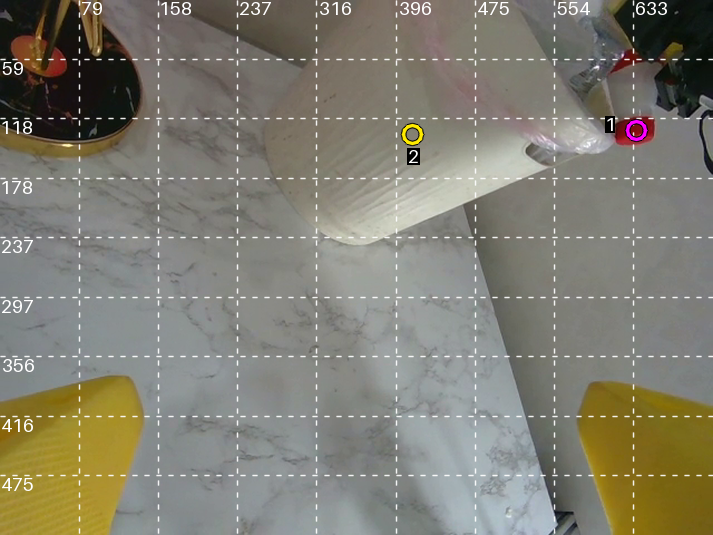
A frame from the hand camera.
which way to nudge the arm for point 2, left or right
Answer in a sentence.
Relative to the gripper, point 2 is on the right.
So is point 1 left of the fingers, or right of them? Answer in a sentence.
To grasp point 1, the jaws have to slide right.
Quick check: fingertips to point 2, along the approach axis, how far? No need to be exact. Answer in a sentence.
For the fingertips to be even with point 2, the arm must advance 321 mm.
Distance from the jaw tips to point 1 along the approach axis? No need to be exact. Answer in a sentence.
The forward offset of point 1 from the gripper's fingertips along the tool axis is 341 mm.
